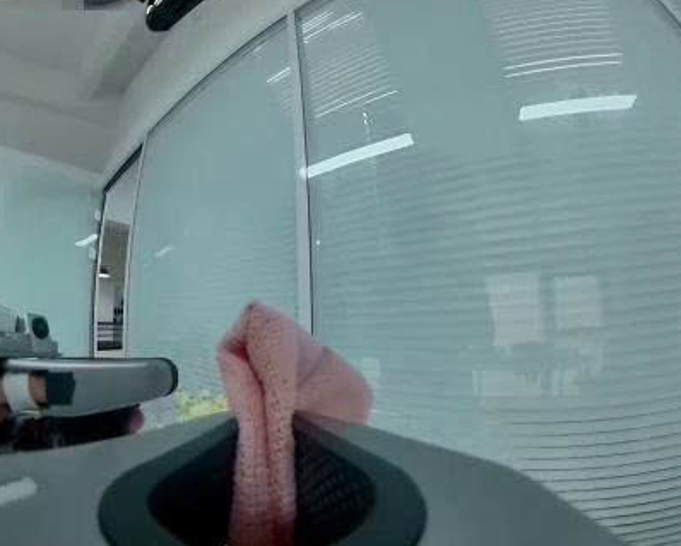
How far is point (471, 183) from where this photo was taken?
0.470 m

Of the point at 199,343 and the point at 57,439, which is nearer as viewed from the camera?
the point at 57,439

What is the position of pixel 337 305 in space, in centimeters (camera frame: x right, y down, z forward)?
(-0.4, 6.8, 54.7)

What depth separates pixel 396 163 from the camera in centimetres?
53.5

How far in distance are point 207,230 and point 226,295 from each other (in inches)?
9.81

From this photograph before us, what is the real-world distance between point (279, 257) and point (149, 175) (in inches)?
40.69

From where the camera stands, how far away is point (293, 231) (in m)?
0.622

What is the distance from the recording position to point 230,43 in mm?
880

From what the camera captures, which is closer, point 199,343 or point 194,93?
point 199,343

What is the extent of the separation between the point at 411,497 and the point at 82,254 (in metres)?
2.410

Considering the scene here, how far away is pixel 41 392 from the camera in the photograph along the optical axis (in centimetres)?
6.3

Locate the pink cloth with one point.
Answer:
(276,375)

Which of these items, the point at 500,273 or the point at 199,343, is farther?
the point at 199,343

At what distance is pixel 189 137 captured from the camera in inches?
36.13

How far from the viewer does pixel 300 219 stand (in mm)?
608

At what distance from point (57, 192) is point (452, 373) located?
2.594m

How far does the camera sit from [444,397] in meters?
0.440

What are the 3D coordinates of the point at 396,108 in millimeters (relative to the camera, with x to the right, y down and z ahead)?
(141, -367, 548)
